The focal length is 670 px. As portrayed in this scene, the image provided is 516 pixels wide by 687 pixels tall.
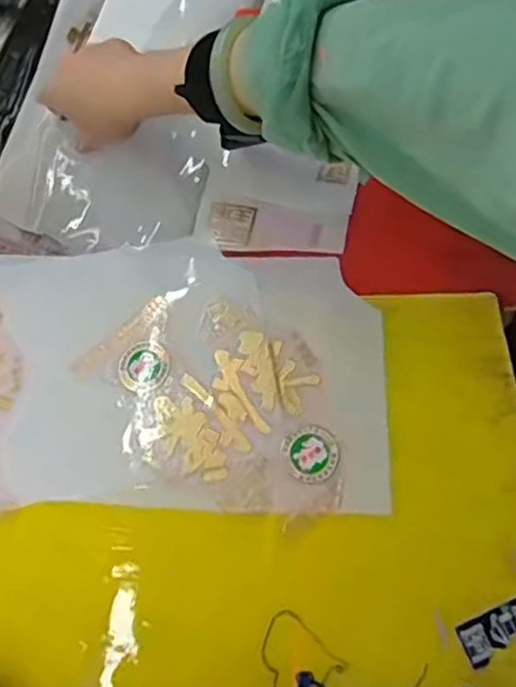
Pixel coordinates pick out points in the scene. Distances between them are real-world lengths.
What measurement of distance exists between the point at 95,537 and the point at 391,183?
10.48 inches

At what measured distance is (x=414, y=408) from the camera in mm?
420

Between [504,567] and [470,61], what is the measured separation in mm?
265

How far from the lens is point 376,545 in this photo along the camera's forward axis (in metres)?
0.397

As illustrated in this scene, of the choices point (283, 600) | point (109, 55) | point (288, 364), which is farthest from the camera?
point (109, 55)

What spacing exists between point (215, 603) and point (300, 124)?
0.875ft

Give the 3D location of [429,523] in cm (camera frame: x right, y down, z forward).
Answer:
(9.6, 9.6, 39.8)

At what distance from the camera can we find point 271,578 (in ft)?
1.299

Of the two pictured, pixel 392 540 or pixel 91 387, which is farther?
pixel 91 387

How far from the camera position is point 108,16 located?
2.071ft

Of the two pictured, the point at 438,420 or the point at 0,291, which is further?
the point at 0,291

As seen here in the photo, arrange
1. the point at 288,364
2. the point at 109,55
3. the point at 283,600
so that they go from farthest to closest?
the point at 109,55
the point at 288,364
the point at 283,600

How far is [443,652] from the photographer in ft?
1.224

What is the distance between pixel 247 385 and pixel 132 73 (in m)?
0.237

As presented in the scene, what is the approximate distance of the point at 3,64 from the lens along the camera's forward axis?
23.91 inches

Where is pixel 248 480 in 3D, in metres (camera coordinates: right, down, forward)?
(-0.006, 0.077, 0.417)

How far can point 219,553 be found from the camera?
0.402m

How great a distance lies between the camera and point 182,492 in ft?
1.368

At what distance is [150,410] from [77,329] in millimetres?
81

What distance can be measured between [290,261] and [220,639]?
0.759 feet

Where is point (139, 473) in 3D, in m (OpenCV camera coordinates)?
(-0.072, 0.075, 0.423)

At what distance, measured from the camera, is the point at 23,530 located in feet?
1.365

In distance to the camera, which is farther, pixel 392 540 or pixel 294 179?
pixel 294 179
